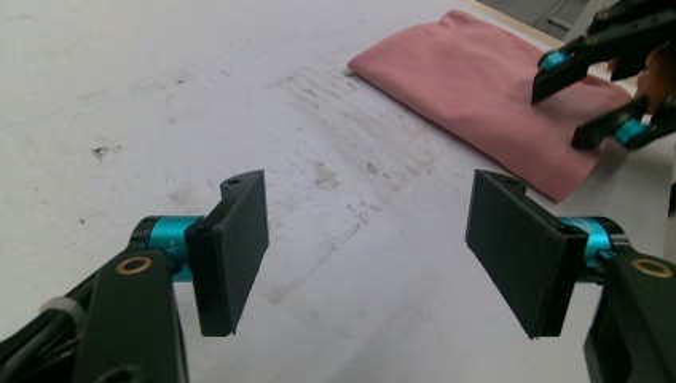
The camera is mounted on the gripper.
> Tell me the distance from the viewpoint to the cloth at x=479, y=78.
285 mm
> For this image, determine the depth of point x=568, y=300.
74 mm
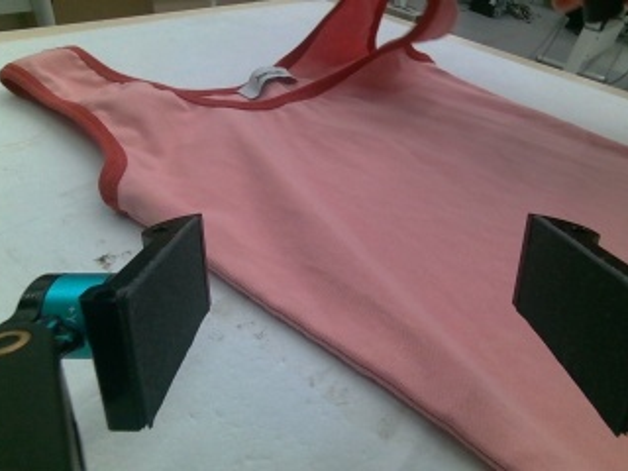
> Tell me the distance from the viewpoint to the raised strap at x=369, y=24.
334 mm
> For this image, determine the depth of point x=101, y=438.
116 mm
